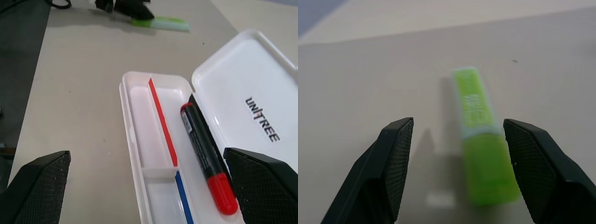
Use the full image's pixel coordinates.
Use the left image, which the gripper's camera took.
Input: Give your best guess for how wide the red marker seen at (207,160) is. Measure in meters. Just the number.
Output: 0.018
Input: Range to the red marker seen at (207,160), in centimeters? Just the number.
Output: 22.9
